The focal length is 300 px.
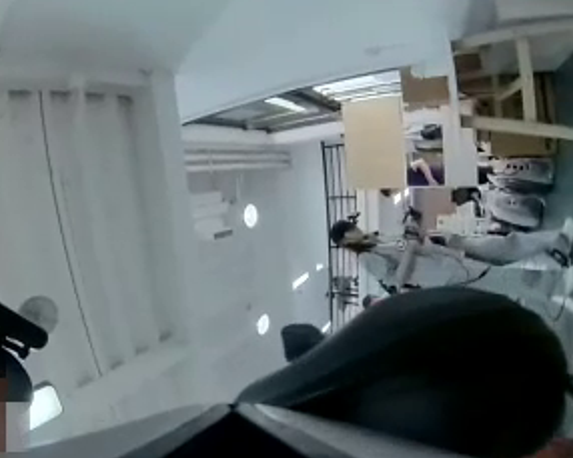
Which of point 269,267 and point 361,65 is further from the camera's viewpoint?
point 269,267

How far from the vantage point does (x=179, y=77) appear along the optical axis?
1.96m

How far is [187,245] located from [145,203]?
435 millimetres

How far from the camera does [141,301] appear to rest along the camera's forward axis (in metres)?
1.98

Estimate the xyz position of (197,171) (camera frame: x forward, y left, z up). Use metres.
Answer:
(4.894, 1.476, 0.999)

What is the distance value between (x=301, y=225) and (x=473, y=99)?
4690 mm

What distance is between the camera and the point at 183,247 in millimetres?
2014

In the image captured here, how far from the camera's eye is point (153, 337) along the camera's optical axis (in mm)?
2058

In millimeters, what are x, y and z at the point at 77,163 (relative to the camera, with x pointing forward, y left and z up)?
(1577, 1272, 438)

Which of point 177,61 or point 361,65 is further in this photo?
point 361,65

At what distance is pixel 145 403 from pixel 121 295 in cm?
88.6

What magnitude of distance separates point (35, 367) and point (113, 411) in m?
0.66

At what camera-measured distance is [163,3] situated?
1.08 meters

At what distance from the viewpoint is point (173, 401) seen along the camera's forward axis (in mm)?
2129

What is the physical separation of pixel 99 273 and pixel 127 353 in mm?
637

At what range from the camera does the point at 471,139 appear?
2127 millimetres

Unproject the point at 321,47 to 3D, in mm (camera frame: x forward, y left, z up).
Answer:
(1793, -248, 1147)

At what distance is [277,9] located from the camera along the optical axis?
1.31 m

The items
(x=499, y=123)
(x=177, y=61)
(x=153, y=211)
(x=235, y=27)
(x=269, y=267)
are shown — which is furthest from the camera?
(x=269, y=267)

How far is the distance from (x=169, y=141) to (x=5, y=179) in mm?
1051

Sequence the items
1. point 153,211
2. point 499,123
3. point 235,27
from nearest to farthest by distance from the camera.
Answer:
point 499,123, point 235,27, point 153,211

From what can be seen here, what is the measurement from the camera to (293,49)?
5.881 ft

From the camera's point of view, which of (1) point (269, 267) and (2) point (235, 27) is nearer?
(2) point (235, 27)
